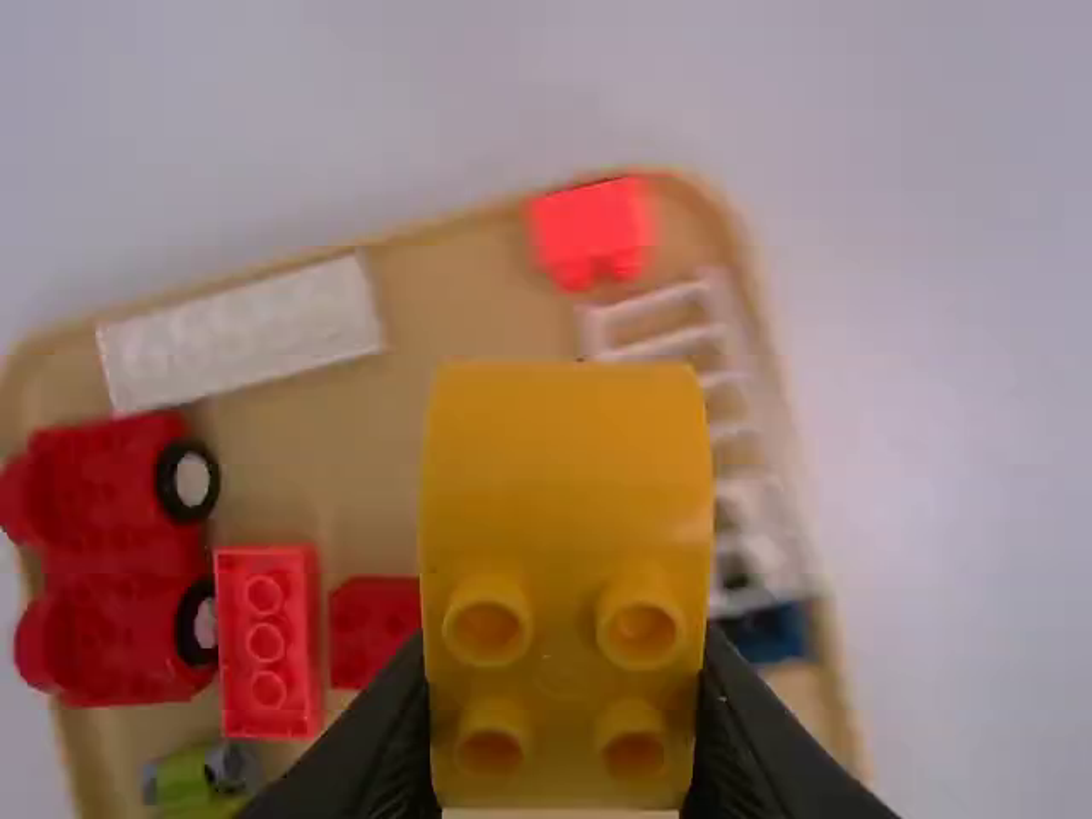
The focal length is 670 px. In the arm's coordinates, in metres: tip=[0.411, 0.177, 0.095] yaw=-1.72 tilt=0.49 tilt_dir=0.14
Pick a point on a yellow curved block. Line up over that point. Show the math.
Yellow curved block: at (567, 533)
Where the gripper would land: (563, 657)
Error right in the picture ~ 0.003 m
Error up in the picture ~ 0.021 m
Picture right, in the arm's axes = (cos(yaw), sin(yaw)) = (cos(-1.72), sin(-1.72)) = (-0.149, -0.989)
Picture up, in the arm's axes = (-sin(yaw), cos(yaw)) = (0.989, -0.149)
Move = error right * picture right + error up * picture up = 0.003 * (-0.149, -0.989) + 0.021 * (0.989, -0.149) = (0.020, -0.006) m
Target = tip + move = (0.411, 0.177) + (0.020, -0.006) = (0.431, 0.171) m
Length of the move = sqrt(0.020**2 + (-0.006)**2) = 0.021 m
Lined up to begin with (within 0.02 m)? 0.021 >= 0.02, so no
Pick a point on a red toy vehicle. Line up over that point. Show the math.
Red toy vehicle: at (111, 499)
Where the gripper would land: (563, 657)
Error right in the picture ~ -0.157 m
Error up in the picture ~ 0.011 m
Picture right, in the arm's axes = (cos(yaw), sin(yaw)) = (cos(-1.72), sin(-1.72)) = (-0.149, -0.989)
Picture up, in the arm's axes = (-sin(yaw), cos(yaw)) = (0.989, -0.149)
Move = error right * picture right + error up * picture up = -0.157 * (-0.149, -0.989) + 0.011 * (0.989, -0.149) = (0.034, 0.154) m
Target = tip + move = (0.411, 0.177) + (0.034, 0.154) = (0.445, 0.331) m
Length of the move = sqrt(0.034**2 + 0.154**2) = 0.158 m
Lined up to begin with (within 0.02 m)? 0.158 >= 0.02, so no
